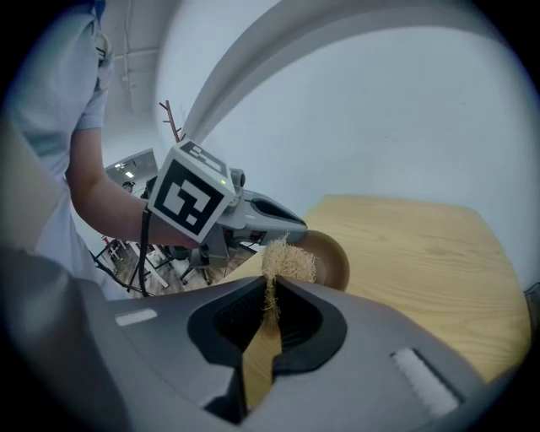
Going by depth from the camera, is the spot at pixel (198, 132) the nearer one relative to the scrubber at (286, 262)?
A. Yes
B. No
B. No
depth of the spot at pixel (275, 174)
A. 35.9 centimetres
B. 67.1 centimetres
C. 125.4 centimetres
B. 67.1 centimetres
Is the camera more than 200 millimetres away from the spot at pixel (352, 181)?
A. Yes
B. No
A. Yes
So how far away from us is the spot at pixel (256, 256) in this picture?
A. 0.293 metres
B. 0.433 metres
A. 0.293 metres
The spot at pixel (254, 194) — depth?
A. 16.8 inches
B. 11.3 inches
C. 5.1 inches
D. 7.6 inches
D. 7.6 inches
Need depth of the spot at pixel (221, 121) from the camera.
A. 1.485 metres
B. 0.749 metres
B. 0.749 metres
